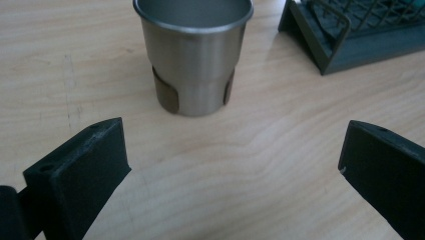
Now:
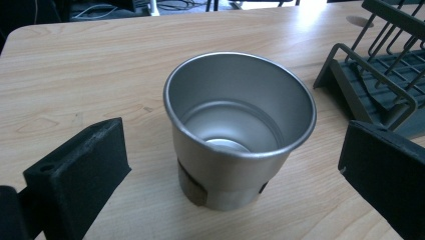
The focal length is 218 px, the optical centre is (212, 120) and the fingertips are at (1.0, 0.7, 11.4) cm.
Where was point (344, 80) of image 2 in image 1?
[300, 17]
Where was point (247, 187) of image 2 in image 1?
[209, 79]
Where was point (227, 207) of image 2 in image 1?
[197, 111]
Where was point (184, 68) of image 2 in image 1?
out of view
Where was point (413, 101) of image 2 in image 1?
[347, 20]
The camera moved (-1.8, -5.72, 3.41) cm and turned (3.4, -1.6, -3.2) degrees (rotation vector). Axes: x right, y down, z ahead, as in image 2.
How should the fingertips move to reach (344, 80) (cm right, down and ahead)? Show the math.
In image 1: (300, 17)
Lens distortion: small
With the camera's turn undone = (300, 17) rotated by (-3.4, 1.6, 3.2) degrees = (310, 36)
Parallax in y = 36 - 80 = -44 px
Pixels from centre = 36 - 120 = -84 px
Depth = (focal length · move down - pixels from centre · move ahead) / parallax = (218 · (-5.72) - (-84) · 3.41) / (-44) = (-1246.96 - (-286.44)) / (-44) = -960.52 / (-44) = 21.8 cm
Right of the camera = (x - centre x) · depth / focal length = (344 - 212) · 21.8 / 218 = 13.2 cm
Down from the camera = (y - centre y) · depth / focal length = (80 - 120) · 21.8 / 218 = -4.0 cm
From the fingertips = (right, down, depth) - fingertips = (13.2, -4.0, 21.8) - (1.0, 0.7, 11.4) = (12.2, -4.7, 10.4) cm
Would the fingertips close on that exact spot? no
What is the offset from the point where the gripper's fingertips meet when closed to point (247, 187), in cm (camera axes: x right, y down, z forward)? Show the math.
In image 1: (209, 79)
Lens distortion: small
With the camera's turn undone = (209, 79) rotated by (-3.4, 1.6, 3.2) degrees = (217, 92)
Parallax in y = 92 - 187 = -95 px
Pixels from centre = 92 - 120 = -28 px
Depth = (focal length · move down - pixels from centre · move ahead) / parallax = (218 · (-5.72) - (-28) · 3.41) / (-95) = (-1246.96 - (-95.48)) / (-95) = -1151.48 / (-95) = 12.1 cm
Right of the camera = (x - centre x) · depth / focal length = (247 - 212) · 12.1 / 218 = 1.9 cm
Down from the camera = (y - centre y) · depth / focal length = (187 - 120) · 12.1 / 218 = 3.7 cm
From the fingertips = (right, down, depth) - fingertips = (1.9, 3.7, 12.1) - (1.0, 0.7, 11.4) = (0.9, 3.0, 0.7) cm
Would the fingertips close on that exact spot? no
